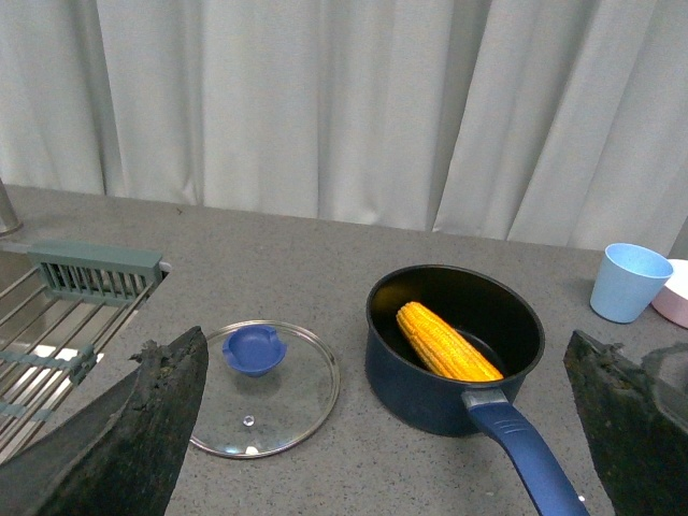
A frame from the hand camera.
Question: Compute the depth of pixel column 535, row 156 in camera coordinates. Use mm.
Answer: About 646 mm.

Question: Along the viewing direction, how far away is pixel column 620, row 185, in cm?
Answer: About 64.9 cm.

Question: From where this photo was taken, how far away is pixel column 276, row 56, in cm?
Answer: About 59.8 cm.

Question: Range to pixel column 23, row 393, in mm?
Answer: About 491 mm.

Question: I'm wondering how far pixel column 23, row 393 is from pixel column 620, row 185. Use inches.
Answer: About 33.6 in.

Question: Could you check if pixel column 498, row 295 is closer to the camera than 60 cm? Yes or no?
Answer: Yes.

